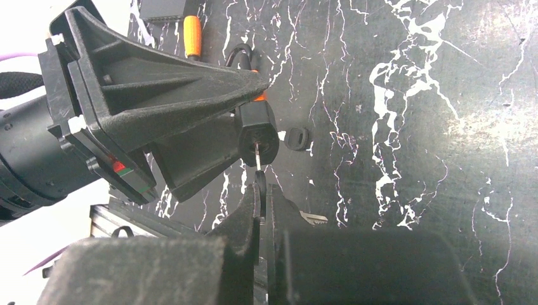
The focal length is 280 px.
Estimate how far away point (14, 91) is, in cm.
15.7
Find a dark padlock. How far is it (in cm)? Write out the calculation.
Position in the image: (254, 115)
Edge pixels: (239, 136), (277, 129)
Size in pixels = sqrt((277 - 239)^2 + (136 - 129)^2) = 39 px
Real size: about 2.0 cm
Distance = focal length * real size / size in pixels = 280 * 2.0 / 39 = 14.4 cm
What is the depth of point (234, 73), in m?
0.150
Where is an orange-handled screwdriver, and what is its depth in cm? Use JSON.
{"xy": [191, 22], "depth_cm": 41.4}
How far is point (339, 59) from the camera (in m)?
0.279
